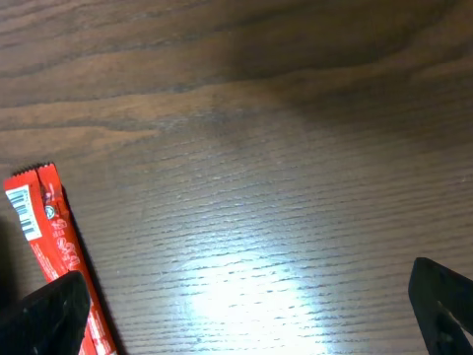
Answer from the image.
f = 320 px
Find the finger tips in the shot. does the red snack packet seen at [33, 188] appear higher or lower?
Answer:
Higher.
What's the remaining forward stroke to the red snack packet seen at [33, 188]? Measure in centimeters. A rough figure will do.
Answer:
10 cm.
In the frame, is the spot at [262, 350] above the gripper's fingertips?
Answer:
No.
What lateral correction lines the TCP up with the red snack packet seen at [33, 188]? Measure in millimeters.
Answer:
126 mm left.
